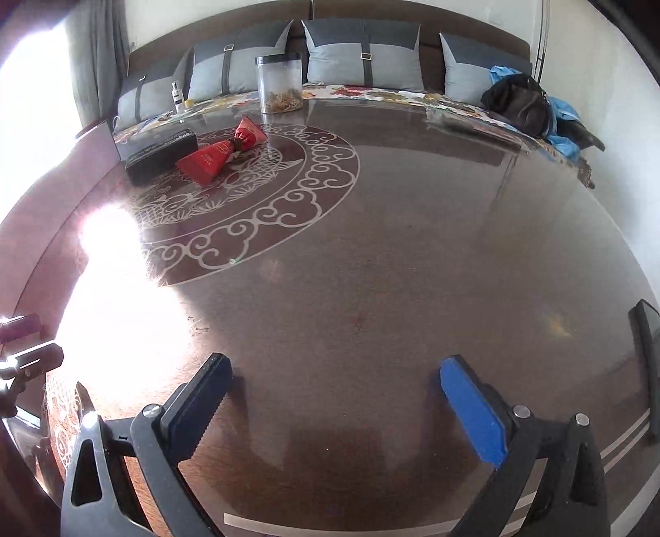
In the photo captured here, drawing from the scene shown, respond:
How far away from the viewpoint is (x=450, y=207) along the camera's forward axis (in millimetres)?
194

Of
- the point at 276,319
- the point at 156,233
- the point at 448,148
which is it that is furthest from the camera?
the point at 448,148

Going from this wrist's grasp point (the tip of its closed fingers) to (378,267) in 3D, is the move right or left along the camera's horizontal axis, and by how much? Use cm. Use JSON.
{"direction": "right", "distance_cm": 2.6}

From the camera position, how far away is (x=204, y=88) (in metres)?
0.88

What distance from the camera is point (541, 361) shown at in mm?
109

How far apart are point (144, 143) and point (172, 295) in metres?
0.51

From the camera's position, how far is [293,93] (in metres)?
0.36

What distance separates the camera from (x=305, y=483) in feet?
0.27

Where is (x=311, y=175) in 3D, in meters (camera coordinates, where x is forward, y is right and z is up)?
(0.221, -0.020, 0.100)

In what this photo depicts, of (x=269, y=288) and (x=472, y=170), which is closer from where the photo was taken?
(x=269, y=288)

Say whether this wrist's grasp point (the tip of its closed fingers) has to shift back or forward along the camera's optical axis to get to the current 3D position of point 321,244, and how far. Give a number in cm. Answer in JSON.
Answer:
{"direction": "forward", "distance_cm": 3.5}

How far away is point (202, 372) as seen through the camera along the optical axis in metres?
0.09

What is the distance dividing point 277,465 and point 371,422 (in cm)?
4.6

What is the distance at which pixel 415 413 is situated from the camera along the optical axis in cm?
10.1

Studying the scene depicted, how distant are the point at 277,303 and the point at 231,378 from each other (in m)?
0.05

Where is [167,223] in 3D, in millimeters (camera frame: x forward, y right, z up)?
(186, -147, 53)

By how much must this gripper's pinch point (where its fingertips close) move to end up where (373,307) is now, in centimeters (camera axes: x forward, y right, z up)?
(0.6, 2.1, 2.3)

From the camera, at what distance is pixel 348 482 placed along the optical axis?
8.2 centimetres

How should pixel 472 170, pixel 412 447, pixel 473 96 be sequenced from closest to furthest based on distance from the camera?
1. pixel 412 447
2. pixel 472 170
3. pixel 473 96

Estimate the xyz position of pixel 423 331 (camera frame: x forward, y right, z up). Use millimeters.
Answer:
(126, 47, -26)

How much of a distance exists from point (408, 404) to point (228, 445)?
85 mm

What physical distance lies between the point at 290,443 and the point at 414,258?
0.417 ft

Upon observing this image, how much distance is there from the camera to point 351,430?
0.10 m

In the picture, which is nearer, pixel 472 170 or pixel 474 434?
pixel 474 434

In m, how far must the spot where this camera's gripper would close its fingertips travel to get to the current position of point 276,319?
0.04

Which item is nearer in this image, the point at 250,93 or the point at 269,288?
the point at 269,288

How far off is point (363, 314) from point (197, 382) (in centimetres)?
8.8
